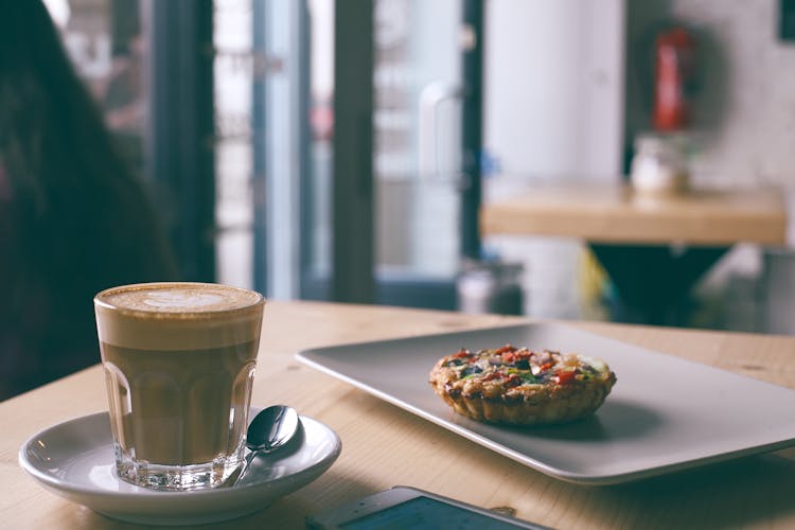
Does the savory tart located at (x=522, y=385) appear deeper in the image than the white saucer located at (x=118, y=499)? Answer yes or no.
Yes.
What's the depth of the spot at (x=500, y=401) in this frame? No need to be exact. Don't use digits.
Thirty inches.
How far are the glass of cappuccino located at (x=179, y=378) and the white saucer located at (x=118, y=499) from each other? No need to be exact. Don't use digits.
Three inches.
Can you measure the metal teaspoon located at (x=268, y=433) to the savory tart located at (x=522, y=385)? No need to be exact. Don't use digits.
Five inches.
